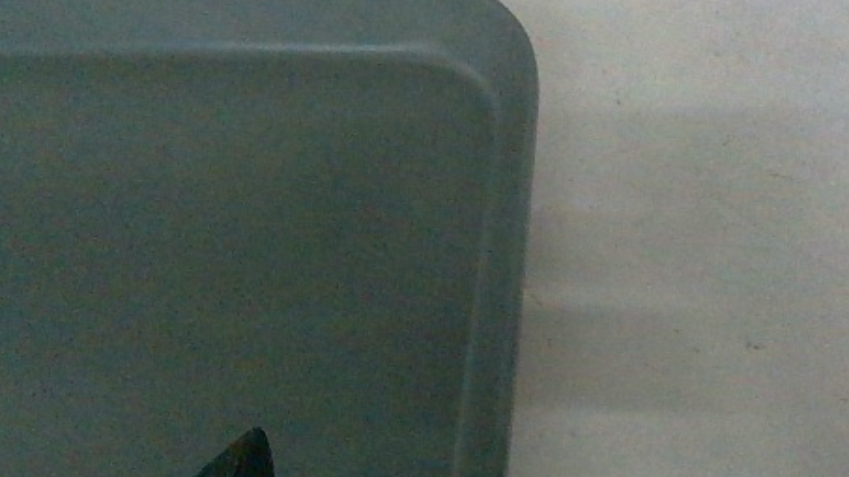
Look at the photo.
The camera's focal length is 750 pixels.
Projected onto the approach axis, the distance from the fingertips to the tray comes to 6 centimeters.
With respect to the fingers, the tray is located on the left.
